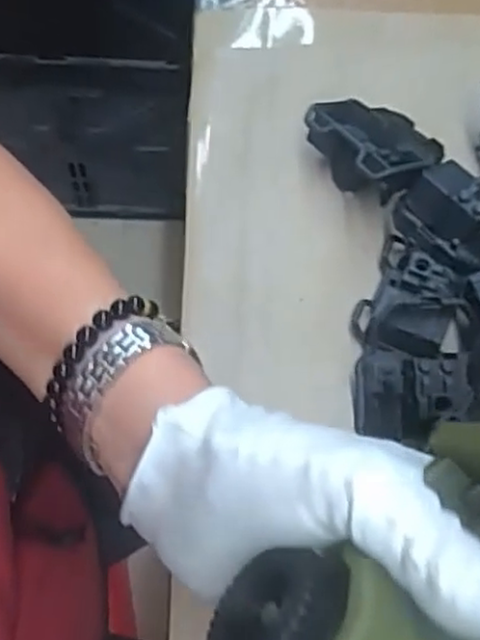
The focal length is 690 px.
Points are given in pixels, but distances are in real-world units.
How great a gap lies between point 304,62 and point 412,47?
80 mm

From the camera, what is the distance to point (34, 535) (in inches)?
13.37

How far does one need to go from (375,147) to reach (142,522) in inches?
9.84

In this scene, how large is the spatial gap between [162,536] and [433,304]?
19.3 cm

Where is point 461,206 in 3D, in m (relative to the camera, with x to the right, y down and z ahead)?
(0.121, -0.061, 0.385)

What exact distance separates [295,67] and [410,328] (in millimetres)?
207

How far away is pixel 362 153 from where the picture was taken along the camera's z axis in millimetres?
382

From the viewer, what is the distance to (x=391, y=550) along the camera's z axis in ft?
0.58

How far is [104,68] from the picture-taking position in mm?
960

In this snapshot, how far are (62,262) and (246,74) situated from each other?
0.770 ft

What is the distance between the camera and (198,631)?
0.31 meters

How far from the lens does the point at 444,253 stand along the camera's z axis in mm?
366

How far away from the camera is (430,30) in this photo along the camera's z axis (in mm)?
495

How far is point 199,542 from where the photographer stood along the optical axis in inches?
8.63

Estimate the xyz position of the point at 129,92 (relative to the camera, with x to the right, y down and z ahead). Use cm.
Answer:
(-15.8, -31.9, 99.3)

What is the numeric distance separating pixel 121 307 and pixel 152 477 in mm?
68

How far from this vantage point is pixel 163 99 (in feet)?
3.30

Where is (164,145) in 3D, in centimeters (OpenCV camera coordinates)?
(-11.9, -26.8, 108.7)
